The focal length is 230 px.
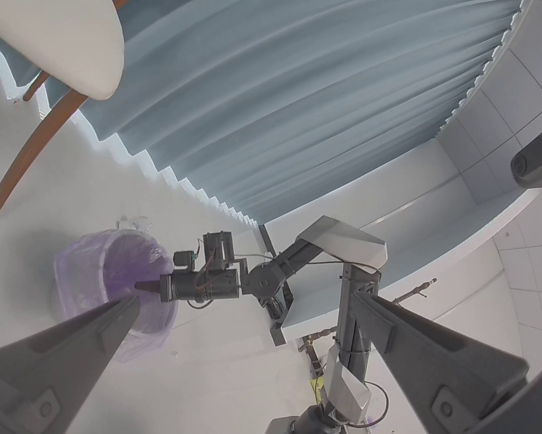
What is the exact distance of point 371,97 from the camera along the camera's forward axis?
1.233 metres

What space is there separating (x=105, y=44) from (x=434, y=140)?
3.694 metres

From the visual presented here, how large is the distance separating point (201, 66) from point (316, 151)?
1.199 metres

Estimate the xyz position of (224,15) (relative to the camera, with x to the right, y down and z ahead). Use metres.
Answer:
(-0.129, -0.622, 0.521)

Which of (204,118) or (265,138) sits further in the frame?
(265,138)

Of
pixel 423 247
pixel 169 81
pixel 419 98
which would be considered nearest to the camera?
pixel 169 81

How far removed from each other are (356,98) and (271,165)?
719 millimetres

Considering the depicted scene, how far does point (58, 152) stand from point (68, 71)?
1.862 ft

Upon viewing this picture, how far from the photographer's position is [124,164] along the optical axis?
0.825 metres

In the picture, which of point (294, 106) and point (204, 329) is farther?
point (294, 106)

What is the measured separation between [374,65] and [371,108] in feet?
1.550

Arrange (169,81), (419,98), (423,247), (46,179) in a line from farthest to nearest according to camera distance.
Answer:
1. (423,247)
2. (419,98)
3. (169,81)
4. (46,179)

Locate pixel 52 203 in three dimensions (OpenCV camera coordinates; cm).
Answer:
(-58.5, -1.8, 43.9)

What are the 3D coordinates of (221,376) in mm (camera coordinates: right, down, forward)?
(-197, 718, 884)

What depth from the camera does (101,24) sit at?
197mm

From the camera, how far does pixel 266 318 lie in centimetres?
181.0

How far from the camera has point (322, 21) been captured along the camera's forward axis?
666 mm

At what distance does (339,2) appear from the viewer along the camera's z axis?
1.762 ft

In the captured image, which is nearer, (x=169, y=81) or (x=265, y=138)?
(x=169, y=81)

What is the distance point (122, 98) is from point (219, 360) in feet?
3.776

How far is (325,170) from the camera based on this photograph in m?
2.126

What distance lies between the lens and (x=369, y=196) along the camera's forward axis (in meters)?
2.855

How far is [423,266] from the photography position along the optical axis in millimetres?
1628
